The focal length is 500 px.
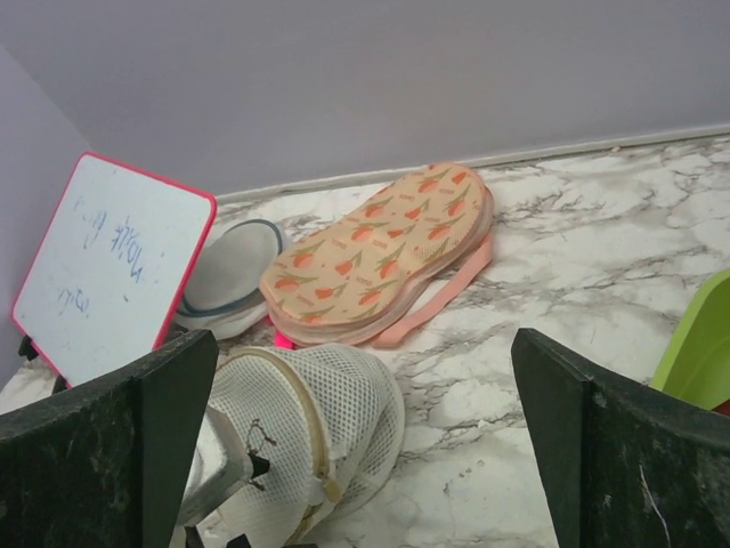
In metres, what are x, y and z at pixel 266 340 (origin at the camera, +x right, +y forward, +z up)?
(-0.122, 0.620, -0.083)

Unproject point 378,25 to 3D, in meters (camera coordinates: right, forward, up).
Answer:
(0.017, 0.636, 0.319)

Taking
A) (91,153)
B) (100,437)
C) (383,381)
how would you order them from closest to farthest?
(100,437) → (383,381) → (91,153)

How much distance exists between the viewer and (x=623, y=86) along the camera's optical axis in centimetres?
60.6

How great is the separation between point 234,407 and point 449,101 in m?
0.495

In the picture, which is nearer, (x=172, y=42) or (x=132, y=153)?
(x=172, y=42)

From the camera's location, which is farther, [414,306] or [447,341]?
[414,306]

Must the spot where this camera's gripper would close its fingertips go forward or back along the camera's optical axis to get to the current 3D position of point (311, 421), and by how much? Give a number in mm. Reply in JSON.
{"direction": "forward", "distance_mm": 221}

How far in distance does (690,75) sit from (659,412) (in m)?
0.657

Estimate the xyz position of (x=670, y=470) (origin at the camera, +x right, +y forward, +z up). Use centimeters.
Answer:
(4.3, 6.7, -2.8)

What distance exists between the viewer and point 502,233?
0.599 m

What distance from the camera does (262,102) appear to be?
2.542 ft

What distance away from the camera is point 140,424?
0.343 ft

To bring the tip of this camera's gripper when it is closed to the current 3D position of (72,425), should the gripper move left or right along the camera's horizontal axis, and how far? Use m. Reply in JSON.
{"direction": "left", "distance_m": 0.047}

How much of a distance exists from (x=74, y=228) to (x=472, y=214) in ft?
1.946

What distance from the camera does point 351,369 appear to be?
43.0cm

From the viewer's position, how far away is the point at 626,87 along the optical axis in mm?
607

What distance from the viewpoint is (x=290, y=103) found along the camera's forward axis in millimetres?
762

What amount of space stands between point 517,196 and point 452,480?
1.228 feet

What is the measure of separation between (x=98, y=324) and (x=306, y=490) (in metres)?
0.423

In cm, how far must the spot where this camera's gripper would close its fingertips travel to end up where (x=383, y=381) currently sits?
30.6

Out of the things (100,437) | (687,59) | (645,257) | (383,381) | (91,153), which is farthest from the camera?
(91,153)

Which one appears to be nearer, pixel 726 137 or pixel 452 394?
pixel 452 394

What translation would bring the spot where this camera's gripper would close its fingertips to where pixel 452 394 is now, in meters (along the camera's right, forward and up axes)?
(0.085, 0.323, -0.096)

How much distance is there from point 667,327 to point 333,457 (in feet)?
1.049

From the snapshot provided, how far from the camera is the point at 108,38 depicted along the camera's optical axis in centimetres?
76.2

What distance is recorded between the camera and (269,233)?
68.8cm
